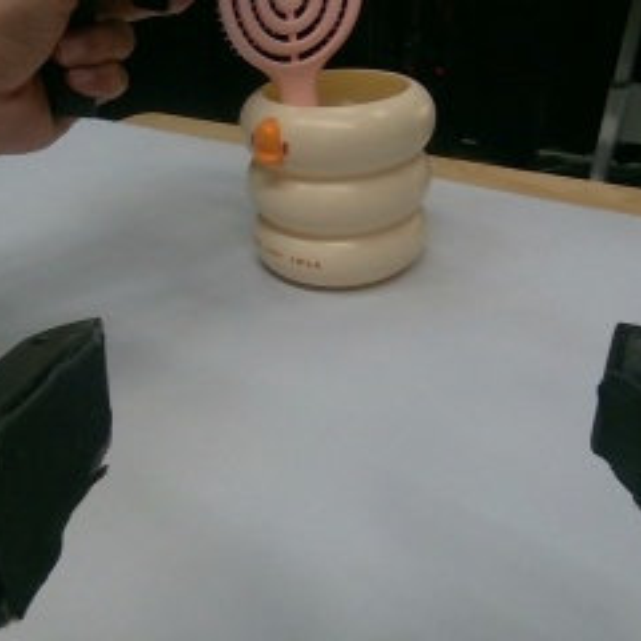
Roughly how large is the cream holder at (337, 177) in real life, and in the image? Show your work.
Actual span ≈ 12.8 cm
Edge pixels: (337, 70), (337, 287)
Span in pixels = 287 − 70 = 217 px
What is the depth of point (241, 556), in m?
0.20
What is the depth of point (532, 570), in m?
0.18
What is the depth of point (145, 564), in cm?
19.5
